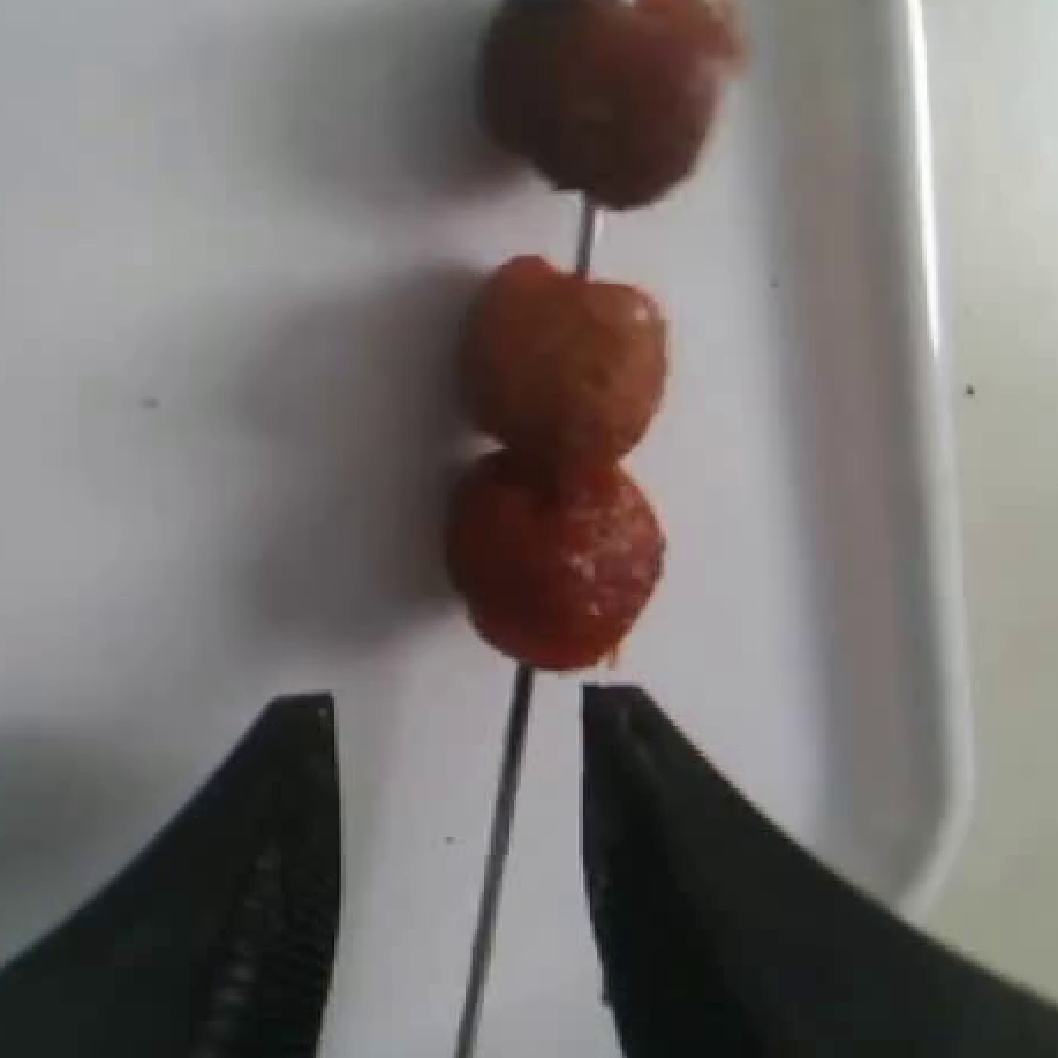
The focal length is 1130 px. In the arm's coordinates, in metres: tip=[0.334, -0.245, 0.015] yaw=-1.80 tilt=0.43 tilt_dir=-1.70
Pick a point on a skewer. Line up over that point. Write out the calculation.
Skewer: at (501, 837)
Going straight down, the gripper lands at: (373, 673)
Offset right in the picture ~ 0.018 m
Offset up in the picture ~ -0.029 m
Picture right, in the arm's axes = (cos(yaw), sin(yaw)) = (cos(-1.80), sin(-1.80)) = (-0.227, -0.974)
Picture up, in the arm's axes = (-sin(yaw), cos(yaw)) = (0.974, -0.227)
Move = offset right * picture right + offset up * picture up = 0.018 * (-0.227, -0.974) + (-0.029) * (0.974, -0.227) = (-0.032, -0.011) m
Target = tip + move = (0.334, -0.245) + (-0.032, -0.011) = (0.302, -0.256) m
Length of the move = sqrt((-0.032)**2 + (-0.011)**2) = 0.034 m
Lined up before moving (within 0.02 m)? 0.034 >= 0.02, so no
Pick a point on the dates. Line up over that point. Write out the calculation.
Dates: at (561, 360)
Going straight down, the gripper lands at: (373, 673)
Offset right in the picture ~ 0.016 m
Offset up in the picture ~ 0.041 m
Picture right, in the arm's axes = (cos(yaw), sin(yaw)) = (cos(-1.80), sin(-1.80)) = (-0.227, -0.974)
Picture up, in the arm's axes = (-sin(yaw), cos(yaw)) = (0.974, -0.227)
Move = offset right * picture right + offset up * picture up = 0.016 * (-0.227, -0.974) + 0.041 * (0.974, -0.227) = (0.036, -0.025) m
Target = tip + move = (0.334, -0.245) + (0.036, -0.025) = (0.370, -0.270) m
Length of the move = sqrt(0.036**2 + (-0.025)**2) = 0.044 m
Lined up before moving (within 0.02 m)? 0.044 >= 0.02, so no
